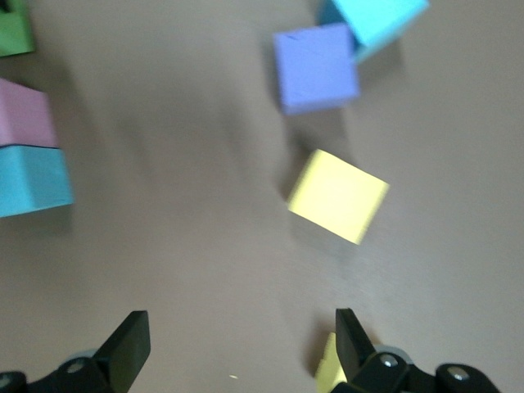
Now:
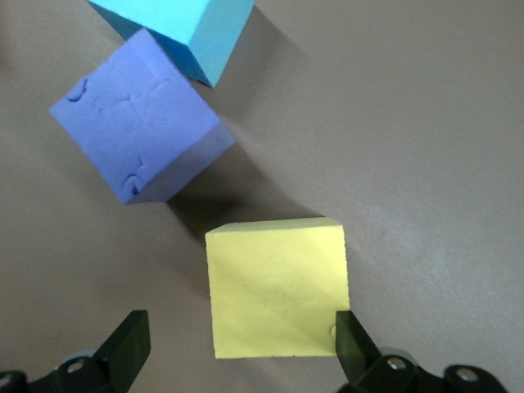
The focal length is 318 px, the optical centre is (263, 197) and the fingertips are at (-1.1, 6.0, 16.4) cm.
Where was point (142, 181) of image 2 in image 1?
[297, 98]
